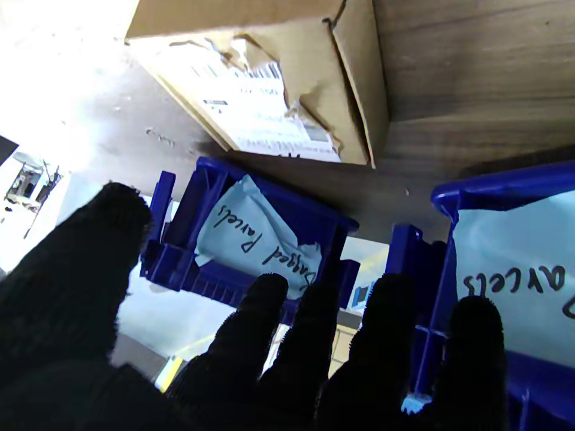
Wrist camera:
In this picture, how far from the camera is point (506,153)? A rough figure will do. Maybe 19 centimetres.
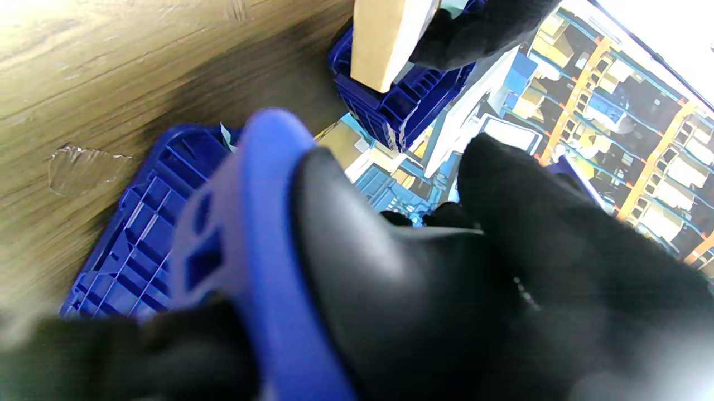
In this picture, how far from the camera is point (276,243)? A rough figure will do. Maybe 7 centimetres.
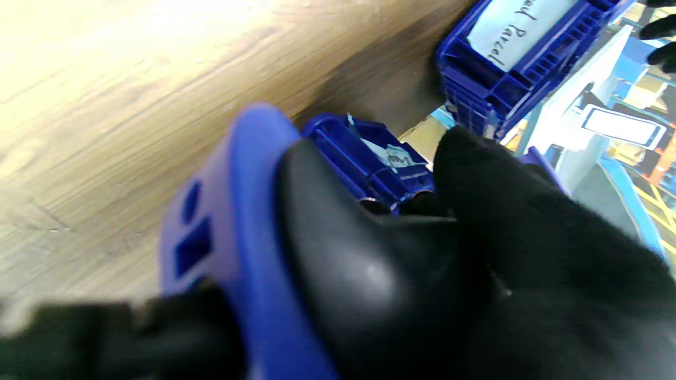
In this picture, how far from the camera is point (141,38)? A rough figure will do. Maybe 17 centimetres.
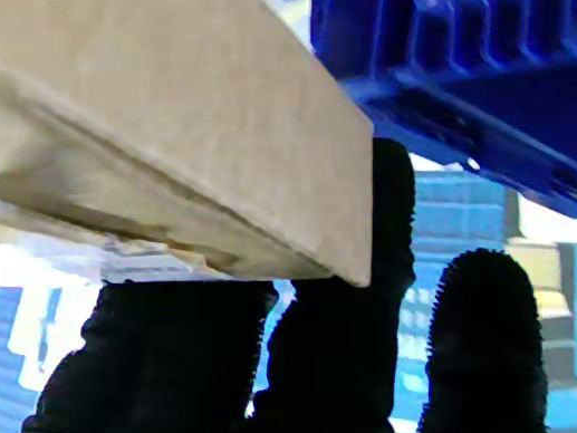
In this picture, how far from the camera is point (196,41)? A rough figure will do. Maybe 7 centimetres.
